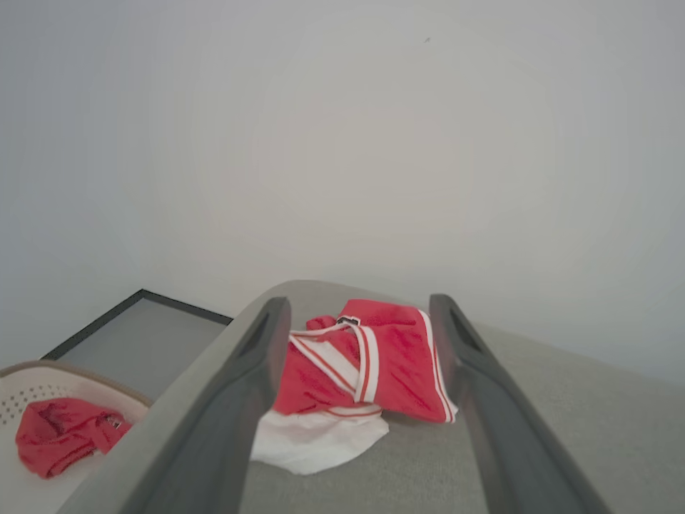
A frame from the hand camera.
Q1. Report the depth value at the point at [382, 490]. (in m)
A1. I'd say 0.283 m.

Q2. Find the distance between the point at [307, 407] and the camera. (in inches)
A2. I'd say 12.2 in.

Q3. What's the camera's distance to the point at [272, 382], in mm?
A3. I'd estimate 85 mm.

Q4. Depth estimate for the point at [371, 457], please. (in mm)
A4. Its depth is about 306 mm.

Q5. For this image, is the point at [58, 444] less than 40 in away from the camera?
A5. yes

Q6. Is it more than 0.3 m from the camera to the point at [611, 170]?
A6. yes

